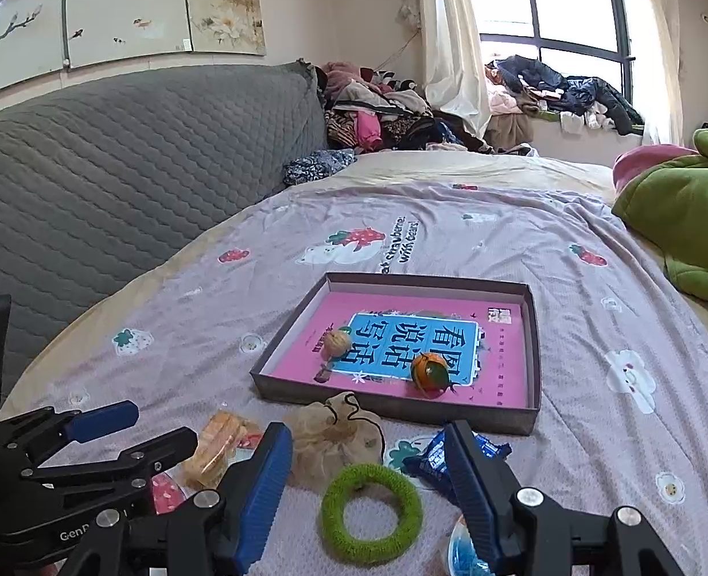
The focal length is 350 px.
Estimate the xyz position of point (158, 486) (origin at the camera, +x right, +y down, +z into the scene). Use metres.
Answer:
(-0.196, 0.185, 0.266)

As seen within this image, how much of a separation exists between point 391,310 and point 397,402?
0.18 meters

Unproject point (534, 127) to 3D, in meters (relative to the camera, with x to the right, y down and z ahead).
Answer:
(1.342, -1.281, 2.253)

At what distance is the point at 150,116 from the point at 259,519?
3.566 ft

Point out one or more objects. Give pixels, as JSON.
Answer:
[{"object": "green fuzzy ring", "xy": [370, 505]}]

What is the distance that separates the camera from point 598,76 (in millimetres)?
2190

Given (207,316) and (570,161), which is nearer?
(207,316)

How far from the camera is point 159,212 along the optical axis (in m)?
0.85

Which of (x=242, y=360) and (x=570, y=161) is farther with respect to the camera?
(x=570, y=161)

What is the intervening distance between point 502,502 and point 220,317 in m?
0.52

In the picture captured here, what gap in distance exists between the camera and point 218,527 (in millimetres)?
62

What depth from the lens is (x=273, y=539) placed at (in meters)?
0.21

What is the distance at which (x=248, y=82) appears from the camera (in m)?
1.25

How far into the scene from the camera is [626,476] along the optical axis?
0.20 m

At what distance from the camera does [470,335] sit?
406 mm

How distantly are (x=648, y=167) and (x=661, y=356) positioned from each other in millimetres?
534

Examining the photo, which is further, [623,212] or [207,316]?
[623,212]

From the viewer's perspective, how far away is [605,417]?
0.856 feet
